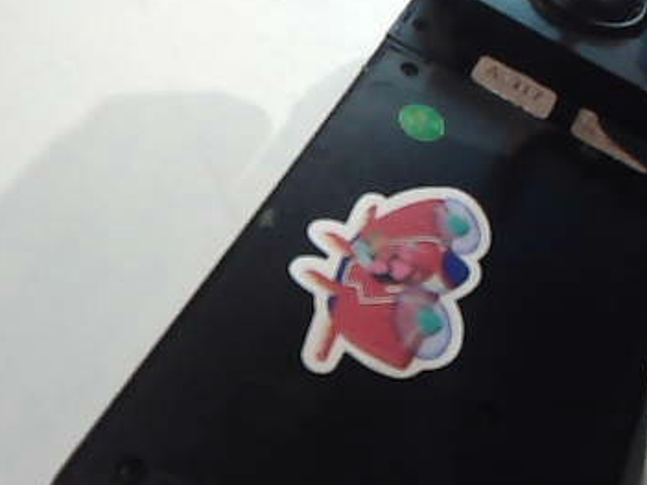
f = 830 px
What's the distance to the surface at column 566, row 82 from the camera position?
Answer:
18.5 cm
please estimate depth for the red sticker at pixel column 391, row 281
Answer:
15.1 cm
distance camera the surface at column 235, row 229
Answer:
18.2 cm
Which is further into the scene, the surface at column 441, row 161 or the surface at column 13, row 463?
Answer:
the surface at column 441, row 161
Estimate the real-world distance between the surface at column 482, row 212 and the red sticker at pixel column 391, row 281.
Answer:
2.7 cm
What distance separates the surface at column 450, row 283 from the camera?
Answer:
15.4 cm
